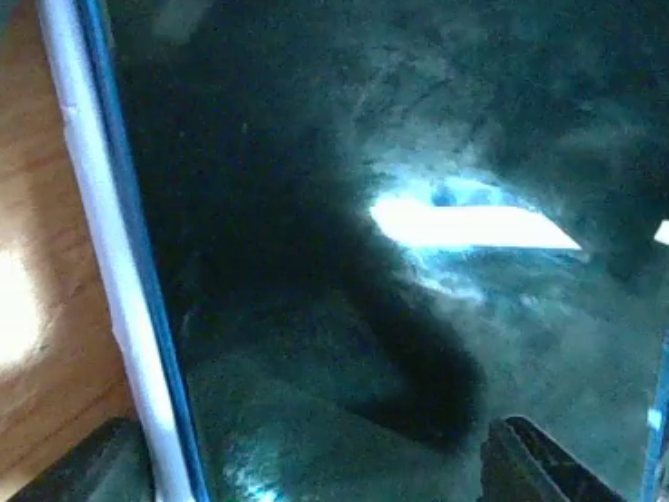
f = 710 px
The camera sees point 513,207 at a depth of 9.1 centimeters.
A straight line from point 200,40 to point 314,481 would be 6.0 centimeters long.
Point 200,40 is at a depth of 7.0 centimeters.
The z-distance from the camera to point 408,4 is 7.6 centimeters.
